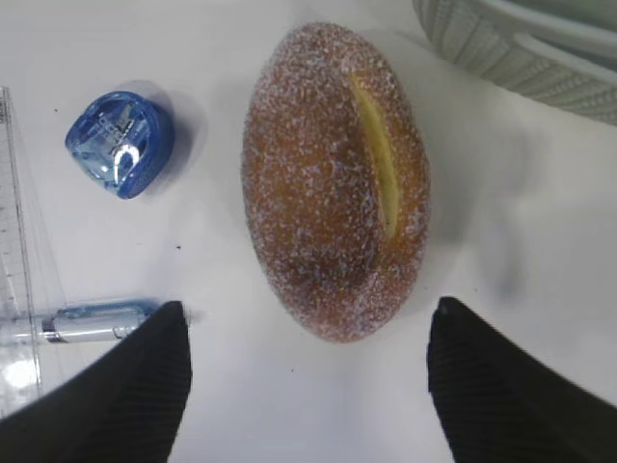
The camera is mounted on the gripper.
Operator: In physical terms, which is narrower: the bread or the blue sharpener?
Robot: The blue sharpener
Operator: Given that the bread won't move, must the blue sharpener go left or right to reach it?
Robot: Right
